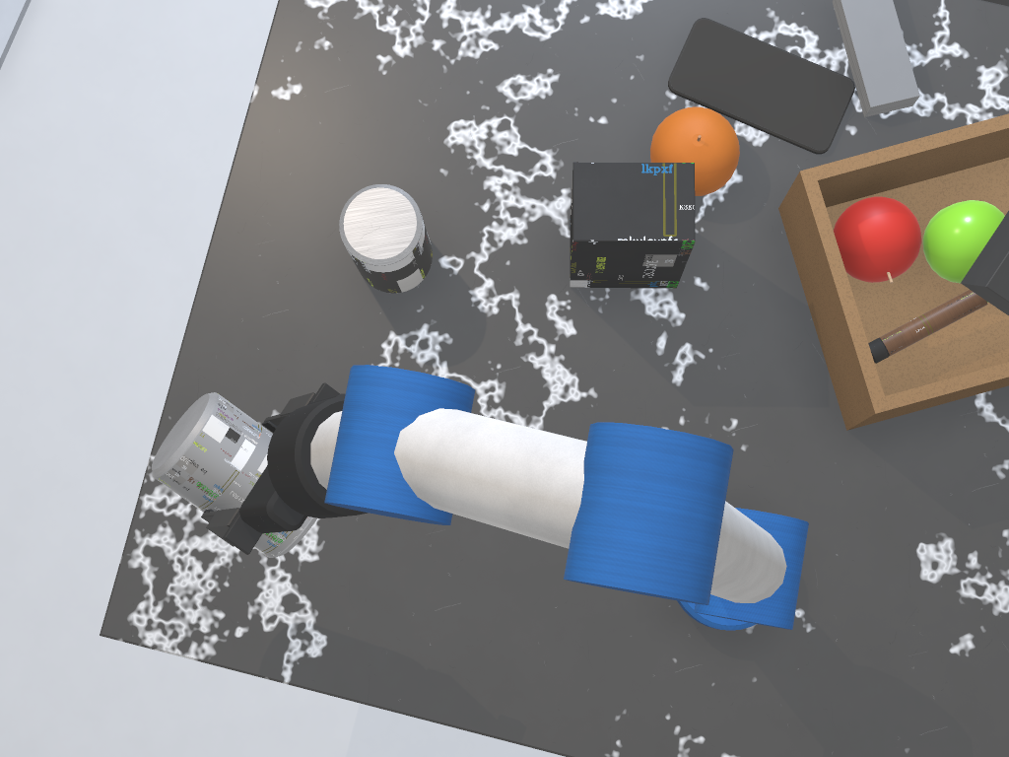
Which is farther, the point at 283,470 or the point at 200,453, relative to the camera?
the point at 200,453

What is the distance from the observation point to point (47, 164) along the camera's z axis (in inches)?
85.52

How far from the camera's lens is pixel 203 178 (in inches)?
85.17

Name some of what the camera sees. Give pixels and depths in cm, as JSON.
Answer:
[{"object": "phone", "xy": [761, 86], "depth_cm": 139.0}, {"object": "can", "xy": [386, 238], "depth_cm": 126.3}]

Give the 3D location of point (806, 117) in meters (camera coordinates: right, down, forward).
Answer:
(0.261, -0.225, 1.385)

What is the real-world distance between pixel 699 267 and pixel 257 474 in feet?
1.498

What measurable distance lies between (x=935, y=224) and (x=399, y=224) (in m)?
0.442

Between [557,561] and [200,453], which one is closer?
[200,453]

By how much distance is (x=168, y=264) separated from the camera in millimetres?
2148

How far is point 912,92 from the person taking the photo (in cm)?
136.4

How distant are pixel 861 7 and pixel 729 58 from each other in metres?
0.119

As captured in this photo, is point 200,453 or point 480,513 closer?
point 480,513

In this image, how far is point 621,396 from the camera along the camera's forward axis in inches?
53.68

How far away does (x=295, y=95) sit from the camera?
140.9 centimetres

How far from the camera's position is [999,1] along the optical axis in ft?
7.048

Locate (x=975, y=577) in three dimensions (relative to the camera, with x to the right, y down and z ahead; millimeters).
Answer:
(392, 165, 1334)

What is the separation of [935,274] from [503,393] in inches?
15.08

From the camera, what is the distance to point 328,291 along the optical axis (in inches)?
54.46
